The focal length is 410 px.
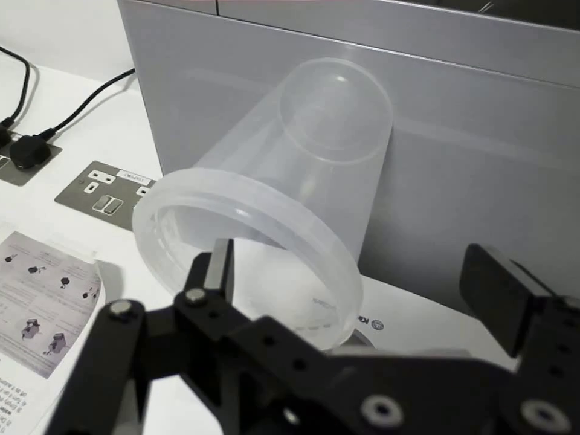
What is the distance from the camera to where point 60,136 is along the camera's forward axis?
2.010 ft

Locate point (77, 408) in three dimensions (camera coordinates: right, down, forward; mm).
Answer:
(-40, 36, 75)

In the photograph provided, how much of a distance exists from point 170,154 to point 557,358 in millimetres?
312

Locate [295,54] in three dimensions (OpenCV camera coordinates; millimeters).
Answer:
(3, -94, 238)

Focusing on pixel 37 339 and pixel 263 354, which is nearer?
pixel 263 354

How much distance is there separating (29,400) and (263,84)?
360mm

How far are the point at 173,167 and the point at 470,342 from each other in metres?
0.268

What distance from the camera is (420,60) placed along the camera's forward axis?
21.6 cm

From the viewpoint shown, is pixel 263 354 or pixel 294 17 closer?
pixel 263 354

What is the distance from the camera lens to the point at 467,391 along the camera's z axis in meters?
0.086

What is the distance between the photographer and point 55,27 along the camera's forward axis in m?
0.648

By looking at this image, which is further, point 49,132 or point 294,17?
point 49,132

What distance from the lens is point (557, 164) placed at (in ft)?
0.756

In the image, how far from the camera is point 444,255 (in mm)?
307

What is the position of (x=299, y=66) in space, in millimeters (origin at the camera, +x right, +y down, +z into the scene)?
(5, -88, 242)

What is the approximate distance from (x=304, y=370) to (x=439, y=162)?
198 mm

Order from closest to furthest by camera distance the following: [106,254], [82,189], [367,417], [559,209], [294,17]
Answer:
[367,417] → [294,17] → [559,209] → [106,254] → [82,189]

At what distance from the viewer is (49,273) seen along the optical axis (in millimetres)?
458

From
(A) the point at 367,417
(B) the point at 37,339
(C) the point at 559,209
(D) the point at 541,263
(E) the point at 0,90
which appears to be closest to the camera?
(A) the point at 367,417

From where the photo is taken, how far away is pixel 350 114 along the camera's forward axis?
0.233 m

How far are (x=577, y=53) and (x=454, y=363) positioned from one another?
0.549 feet

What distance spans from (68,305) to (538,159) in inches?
17.43

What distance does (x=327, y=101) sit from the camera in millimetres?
231
